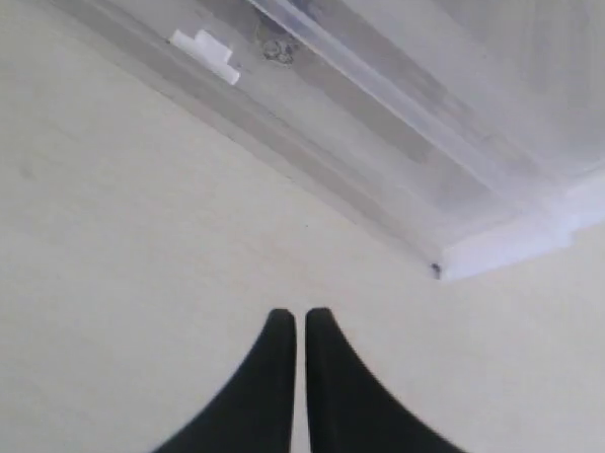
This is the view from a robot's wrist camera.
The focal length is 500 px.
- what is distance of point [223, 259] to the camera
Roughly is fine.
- 8 in
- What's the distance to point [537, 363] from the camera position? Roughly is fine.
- 12 in
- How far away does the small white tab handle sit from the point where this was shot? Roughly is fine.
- 8 in
